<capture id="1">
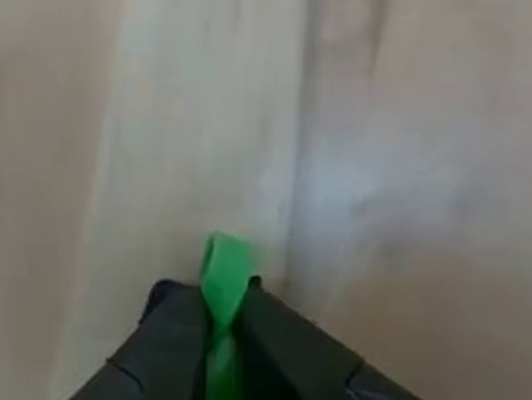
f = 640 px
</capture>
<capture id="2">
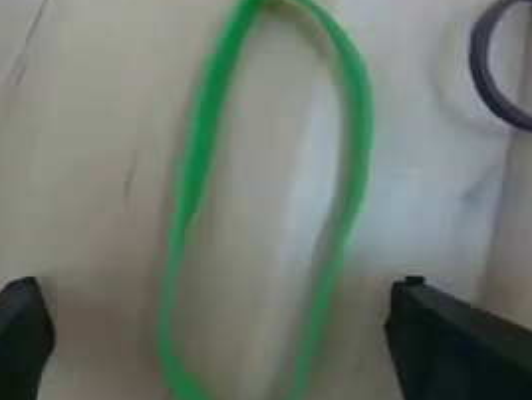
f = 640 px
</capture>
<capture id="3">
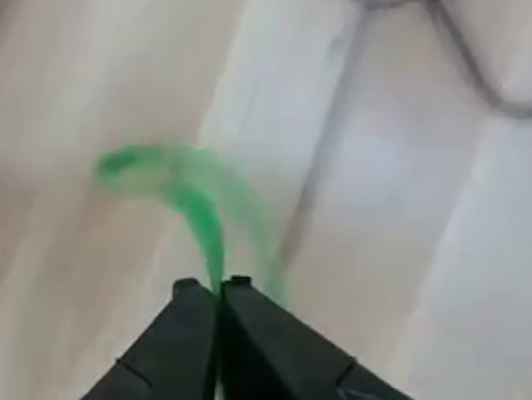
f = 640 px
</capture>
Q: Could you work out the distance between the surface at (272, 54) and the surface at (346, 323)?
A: 89 mm
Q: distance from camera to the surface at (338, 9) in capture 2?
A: 109 mm
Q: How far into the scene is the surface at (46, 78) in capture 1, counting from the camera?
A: 101 mm
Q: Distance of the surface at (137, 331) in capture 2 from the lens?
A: 104 mm
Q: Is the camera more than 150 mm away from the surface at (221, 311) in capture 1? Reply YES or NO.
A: NO
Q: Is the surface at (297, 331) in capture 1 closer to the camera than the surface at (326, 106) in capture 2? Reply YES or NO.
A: YES
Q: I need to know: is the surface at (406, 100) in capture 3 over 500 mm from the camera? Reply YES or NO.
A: NO
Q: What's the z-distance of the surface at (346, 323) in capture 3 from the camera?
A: 216 mm
